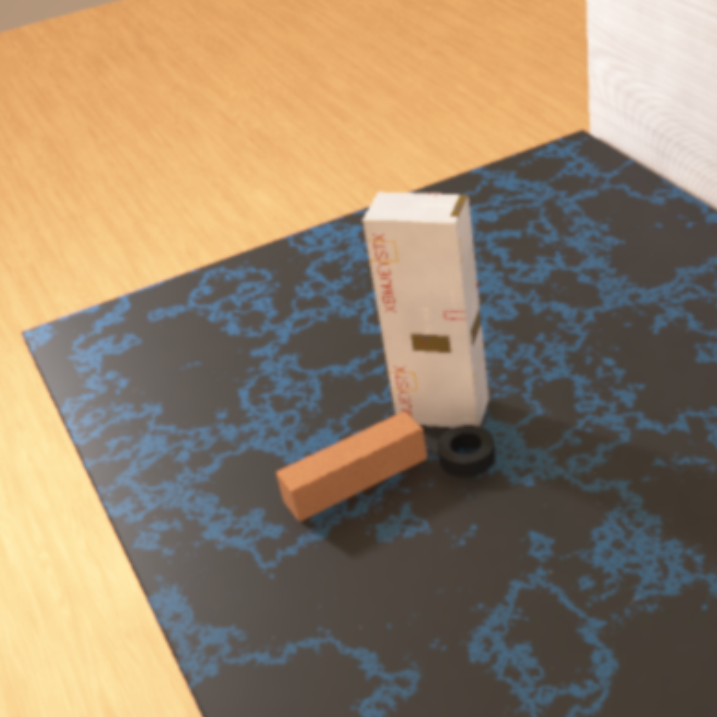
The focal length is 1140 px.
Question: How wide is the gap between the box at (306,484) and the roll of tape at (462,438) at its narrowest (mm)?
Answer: 12

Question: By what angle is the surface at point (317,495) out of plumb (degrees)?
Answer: 0

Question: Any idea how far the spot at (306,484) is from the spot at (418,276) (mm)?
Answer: 217

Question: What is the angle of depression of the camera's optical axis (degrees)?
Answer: 36

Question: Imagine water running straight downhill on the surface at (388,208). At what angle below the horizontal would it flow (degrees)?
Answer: 0

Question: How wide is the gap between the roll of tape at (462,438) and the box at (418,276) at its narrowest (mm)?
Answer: 15

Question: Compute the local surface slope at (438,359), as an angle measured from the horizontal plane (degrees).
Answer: 90

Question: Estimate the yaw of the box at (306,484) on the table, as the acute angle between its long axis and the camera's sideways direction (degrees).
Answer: 29

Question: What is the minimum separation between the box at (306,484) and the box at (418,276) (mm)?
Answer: 25

